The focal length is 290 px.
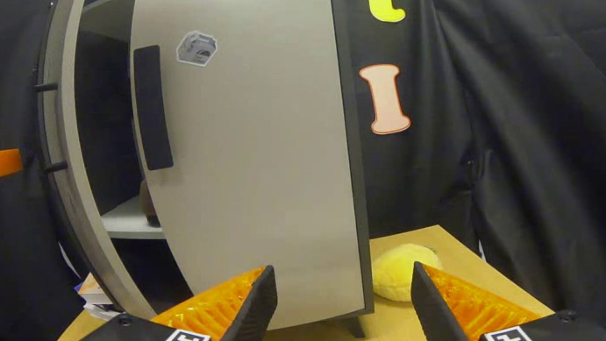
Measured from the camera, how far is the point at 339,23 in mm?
279

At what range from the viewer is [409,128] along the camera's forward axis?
108.3cm

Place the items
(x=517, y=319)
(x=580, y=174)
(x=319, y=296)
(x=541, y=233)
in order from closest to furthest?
1. (x=517, y=319)
2. (x=319, y=296)
3. (x=580, y=174)
4. (x=541, y=233)

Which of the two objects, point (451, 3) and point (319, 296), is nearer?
point (319, 296)

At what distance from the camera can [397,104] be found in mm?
1047

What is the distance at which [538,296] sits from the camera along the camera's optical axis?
575 millimetres

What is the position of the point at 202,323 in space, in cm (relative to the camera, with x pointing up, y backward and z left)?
(-6.9, -9.0, 4.2)

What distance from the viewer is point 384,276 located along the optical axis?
580 millimetres

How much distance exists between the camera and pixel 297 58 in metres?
0.278

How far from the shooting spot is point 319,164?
0.311 metres

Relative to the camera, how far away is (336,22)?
0.278 metres

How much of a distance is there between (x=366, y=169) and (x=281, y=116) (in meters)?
0.810

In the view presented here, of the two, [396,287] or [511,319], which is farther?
[396,287]

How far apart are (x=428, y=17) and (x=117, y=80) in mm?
1299

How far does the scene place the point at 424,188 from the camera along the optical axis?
111.5 cm

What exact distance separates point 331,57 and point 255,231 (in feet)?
0.788

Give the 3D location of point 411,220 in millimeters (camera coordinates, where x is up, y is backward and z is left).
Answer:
(-259, -1155, -476)

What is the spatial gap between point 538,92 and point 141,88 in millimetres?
943

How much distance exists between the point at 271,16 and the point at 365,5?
39.98 inches

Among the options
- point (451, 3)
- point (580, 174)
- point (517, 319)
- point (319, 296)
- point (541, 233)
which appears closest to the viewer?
point (517, 319)

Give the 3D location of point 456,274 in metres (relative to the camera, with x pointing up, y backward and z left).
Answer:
(-0.319, -0.601, -0.386)

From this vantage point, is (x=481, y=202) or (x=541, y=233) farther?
(x=481, y=202)
